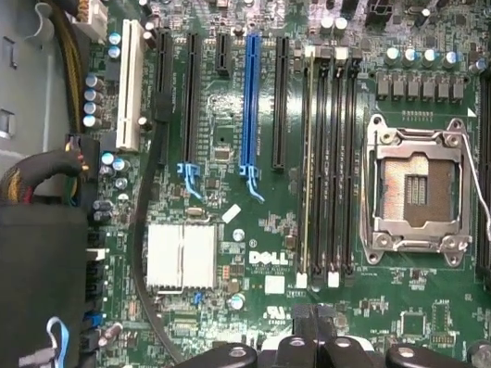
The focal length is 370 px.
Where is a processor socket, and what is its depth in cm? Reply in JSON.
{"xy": [417, 171], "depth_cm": 25.2}
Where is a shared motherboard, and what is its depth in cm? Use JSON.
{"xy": [345, 164], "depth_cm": 25.2}
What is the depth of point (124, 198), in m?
0.252
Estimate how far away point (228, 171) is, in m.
0.253
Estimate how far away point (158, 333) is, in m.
0.241
